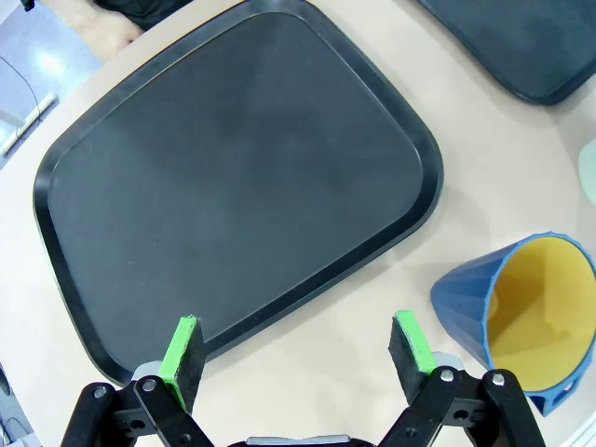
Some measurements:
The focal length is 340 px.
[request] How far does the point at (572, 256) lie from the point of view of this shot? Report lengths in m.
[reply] About 0.130 m.
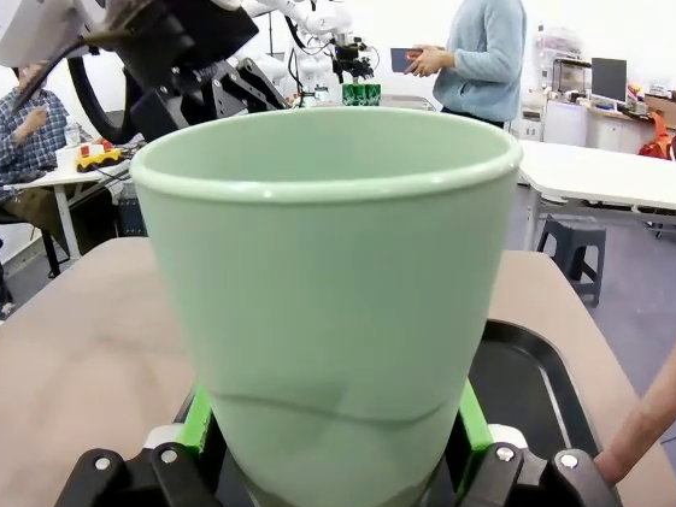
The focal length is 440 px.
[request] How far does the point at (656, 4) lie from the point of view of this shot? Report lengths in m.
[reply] About 3.075 m.
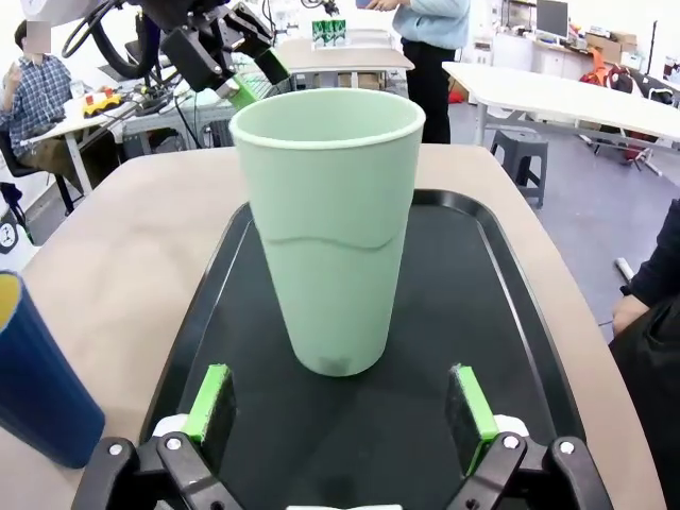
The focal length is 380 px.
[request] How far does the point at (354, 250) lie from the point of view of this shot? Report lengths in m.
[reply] About 0.170 m.
